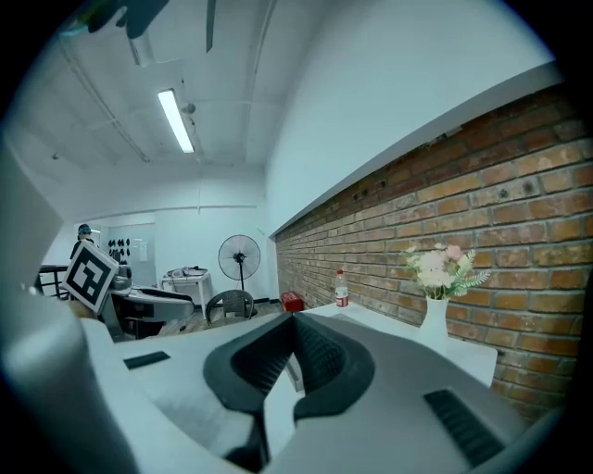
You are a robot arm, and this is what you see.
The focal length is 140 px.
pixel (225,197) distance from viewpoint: 2.6 m
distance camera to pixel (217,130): 1.8 m
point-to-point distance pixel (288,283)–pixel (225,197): 2.1 m
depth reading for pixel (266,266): 2.8 m
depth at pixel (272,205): 2.2 m
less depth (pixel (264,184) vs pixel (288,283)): Pixel (288,283)
